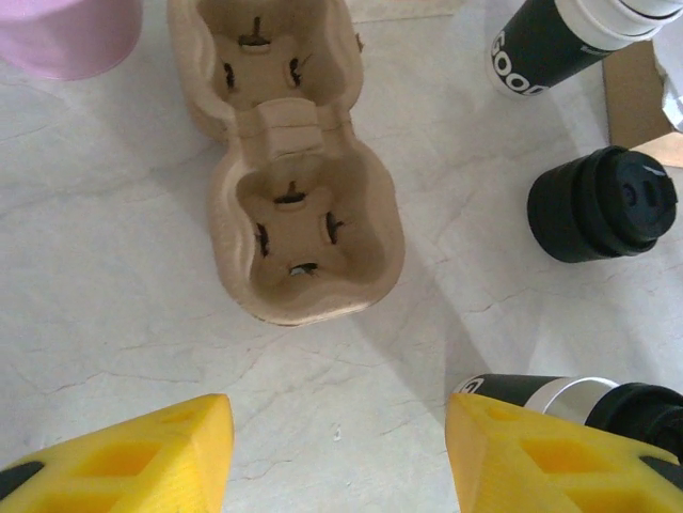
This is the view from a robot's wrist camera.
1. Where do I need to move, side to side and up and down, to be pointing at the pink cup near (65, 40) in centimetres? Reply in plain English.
I'd say 16.2 centimetres to the left and 8.1 centimetres up.
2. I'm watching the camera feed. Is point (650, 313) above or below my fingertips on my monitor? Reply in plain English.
In the image, point (650, 313) is above the fingertips.
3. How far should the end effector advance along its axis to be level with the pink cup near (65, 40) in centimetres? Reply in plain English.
21.3 centimetres in the pointing direction.
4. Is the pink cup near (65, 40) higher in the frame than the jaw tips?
Yes.
